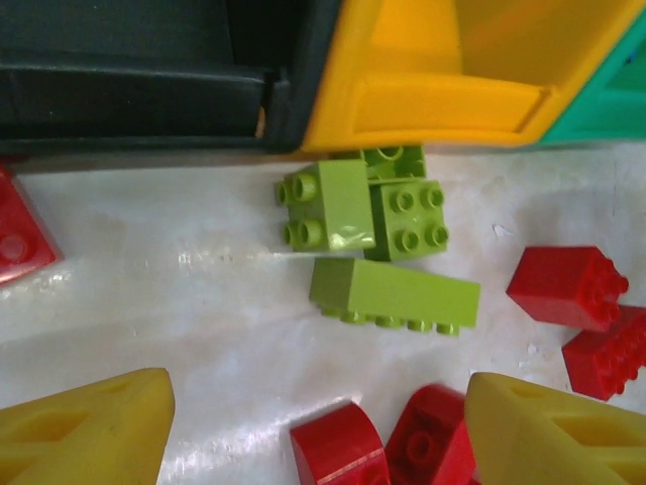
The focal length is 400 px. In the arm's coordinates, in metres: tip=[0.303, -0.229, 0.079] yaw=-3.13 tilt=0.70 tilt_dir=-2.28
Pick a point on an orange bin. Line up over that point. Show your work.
Orange bin: at (510, 61)
Spot straight below the gripper: (235, 342)
Gap right in the picture ≈ 0.115 m
Gap up in the picture ≈ 0.123 m
Picture right, in the arm's axes = (cos(yaw), sin(yaw)) = (cos(-3.13), sin(-3.13)) = (-1.000, -0.012)
Picture up, in the arm's axes = (-sin(yaw), cos(yaw)) = (0.012, -1.000)
Move = gap right × picture right + gap up × picture up = 0.115 × (-1.000, -0.012) + 0.123 × (0.012, -1.000) = (-0.114, -0.124) m
New position = tip + move = (0.303, -0.229) + (-0.114, -0.124) = (0.189, -0.353) m
Distance to move = √((-0.114)² + (-0.124)²) = 0.168 m
Lined up already (within 0.02 m)? 0.168 ≥ 0.02, so no
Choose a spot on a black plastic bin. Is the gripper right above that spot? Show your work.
Black plastic bin: at (102, 75)
Spot straight below the gripper: (235, 342)
Gap right in the picture ≈ -0.048 m
Gap up in the picture ≈ 0.074 m
Picture right, in the arm's axes = (cos(yaw), sin(yaw)) = (cos(-3.13), sin(-3.13)) = (-1.000, -0.012)
Picture up, in the arm's axes = (-sin(yaw), cos(yaw)) = (0.012, -1.000)
Move = gap right × picture right + gap up × picture up = -0.048 × (-1.000, -0.012) + 0.074 × (0.012, -1.000) = (0.049, -0.073) m
New position = tip + move = (0.303, -0.229) + (0.049, -0.073) = (0.352, -0.302) m
Distance to move = √(0.049² + (-0.073)²) = 0.088 m
Lined up (within 0.02 m)? 0.088 ≥ 0.02, so no
